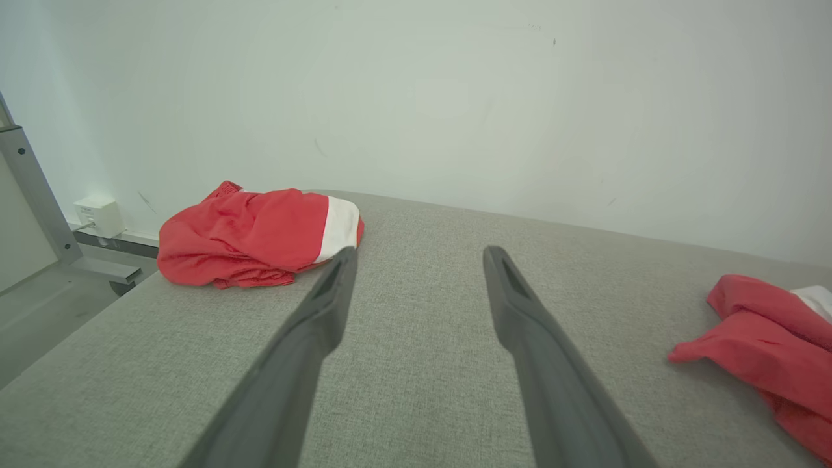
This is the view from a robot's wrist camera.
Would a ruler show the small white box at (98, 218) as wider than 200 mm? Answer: No
